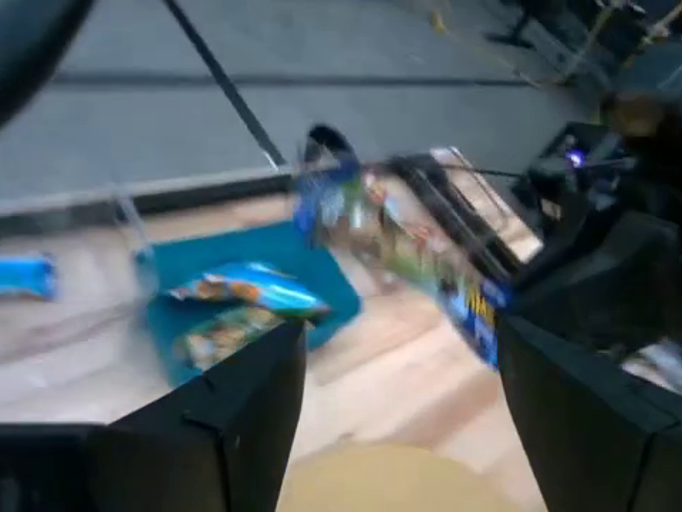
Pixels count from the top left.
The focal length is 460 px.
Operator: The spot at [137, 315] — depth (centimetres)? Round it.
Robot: Roughly 43 centimetres from the viewpoint.
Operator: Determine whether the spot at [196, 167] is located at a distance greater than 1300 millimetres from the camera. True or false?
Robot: True
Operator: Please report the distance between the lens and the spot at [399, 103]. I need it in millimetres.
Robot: About 2738 millimetres from the camera.
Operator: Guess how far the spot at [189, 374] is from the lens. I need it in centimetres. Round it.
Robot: 39 centimetres, roughly.
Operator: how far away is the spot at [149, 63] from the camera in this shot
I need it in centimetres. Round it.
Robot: Roughly 206 centimetres.
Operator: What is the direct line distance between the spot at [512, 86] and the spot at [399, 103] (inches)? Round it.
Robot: About 60 inches.
